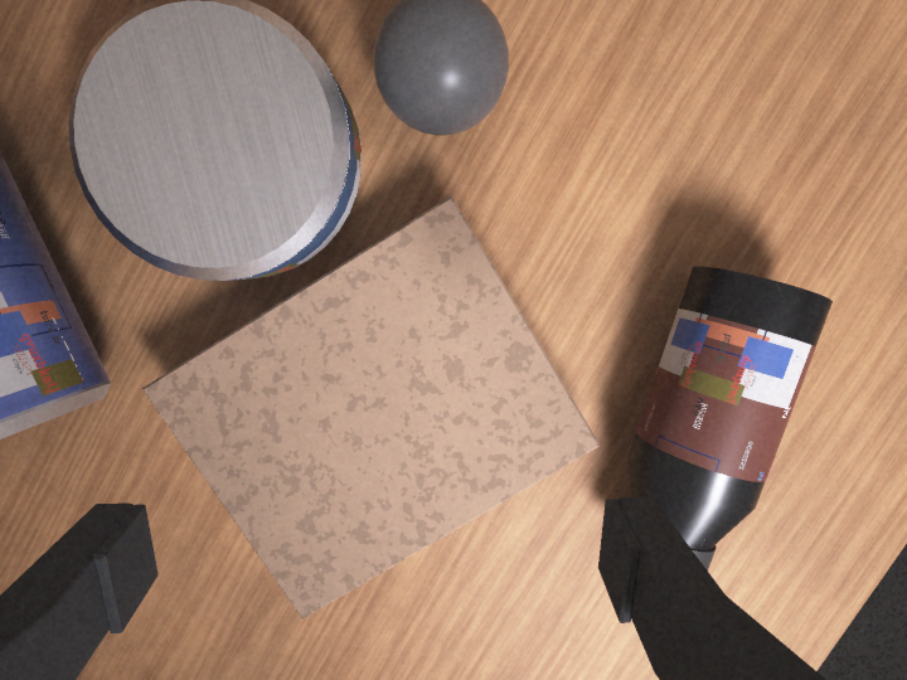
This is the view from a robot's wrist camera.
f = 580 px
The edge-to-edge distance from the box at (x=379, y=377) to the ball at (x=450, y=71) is 2.0 centimeters.
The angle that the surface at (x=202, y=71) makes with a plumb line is 90 deg.
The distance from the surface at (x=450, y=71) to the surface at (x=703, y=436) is 13.4 centimeters.
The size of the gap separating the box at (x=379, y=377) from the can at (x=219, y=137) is 0.9 centimeters.
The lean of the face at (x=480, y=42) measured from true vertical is 56 deg.
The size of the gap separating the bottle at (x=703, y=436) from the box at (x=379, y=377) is 1.2 centimeters.
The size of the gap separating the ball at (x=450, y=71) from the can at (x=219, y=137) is 1.1 centimeters.
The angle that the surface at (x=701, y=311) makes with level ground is 66 deg.
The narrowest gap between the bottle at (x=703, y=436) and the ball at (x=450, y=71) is 8.5 centimeters.
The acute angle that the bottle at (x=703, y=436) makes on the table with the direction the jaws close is 74 deg.
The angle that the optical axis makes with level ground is 82 deg.
